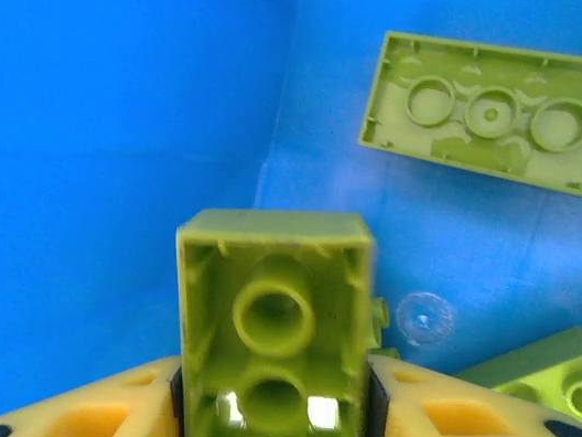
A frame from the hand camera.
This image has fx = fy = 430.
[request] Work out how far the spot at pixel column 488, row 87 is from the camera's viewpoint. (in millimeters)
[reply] 113
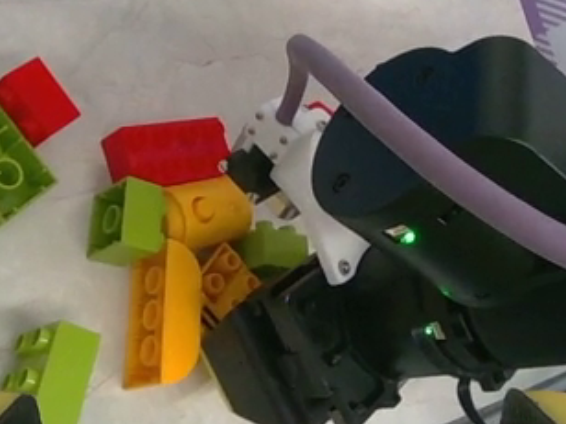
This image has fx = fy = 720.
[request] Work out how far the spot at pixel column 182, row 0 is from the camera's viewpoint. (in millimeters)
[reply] 415
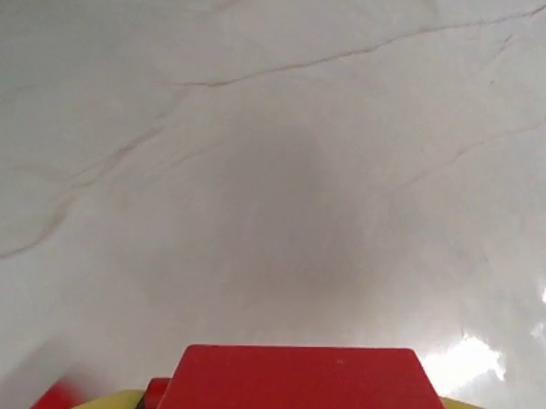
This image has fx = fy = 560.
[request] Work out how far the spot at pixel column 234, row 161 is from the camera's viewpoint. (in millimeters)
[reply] 134
